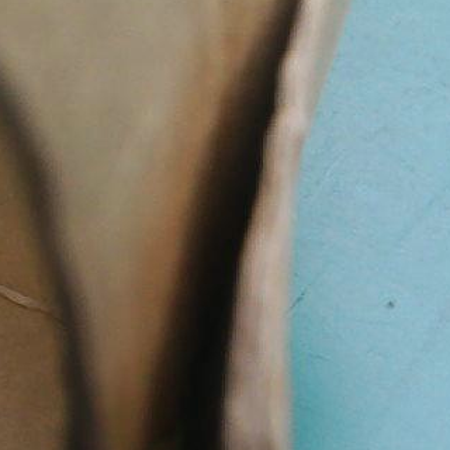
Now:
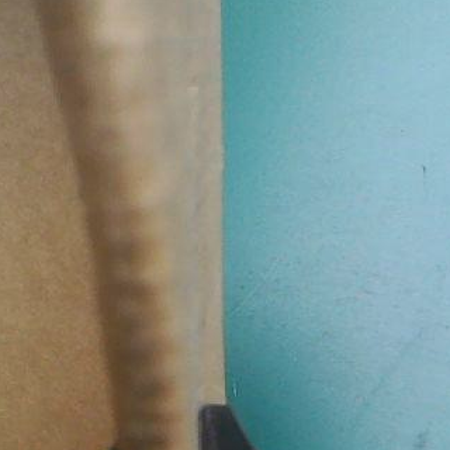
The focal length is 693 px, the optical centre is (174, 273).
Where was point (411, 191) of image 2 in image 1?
out of view
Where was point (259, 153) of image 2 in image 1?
out of view
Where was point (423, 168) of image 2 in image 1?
out of view
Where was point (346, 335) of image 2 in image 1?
[410, 133]
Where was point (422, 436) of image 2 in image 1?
out of view
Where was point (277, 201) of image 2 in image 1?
out of view
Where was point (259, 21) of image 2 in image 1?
out of view
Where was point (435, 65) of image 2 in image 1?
out of view
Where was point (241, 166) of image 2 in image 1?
out of view
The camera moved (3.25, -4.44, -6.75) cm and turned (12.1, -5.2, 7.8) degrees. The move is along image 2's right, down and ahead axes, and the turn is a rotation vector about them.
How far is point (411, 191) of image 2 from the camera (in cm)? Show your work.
Same point in image 1: out of view, so can't triangulate
Depth ≈ 37.2 cm
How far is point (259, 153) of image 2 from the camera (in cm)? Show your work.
Same point in image 1: out of view, so can't triangulate
Depth ≈ 40.0 cm
